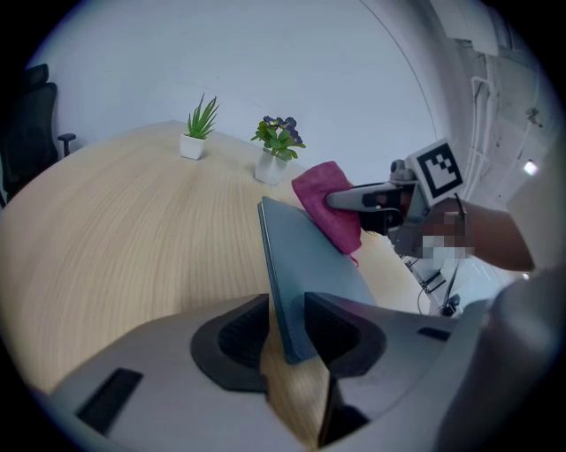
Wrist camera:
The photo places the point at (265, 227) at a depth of 17.5 centimetres.
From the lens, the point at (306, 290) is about 13.0 centimetres away.
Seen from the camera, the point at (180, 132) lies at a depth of 35.3 centimetres.
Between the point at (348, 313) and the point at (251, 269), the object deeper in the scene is the point at (251, 269).
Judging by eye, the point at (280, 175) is 30.9 centimetres from the camera.
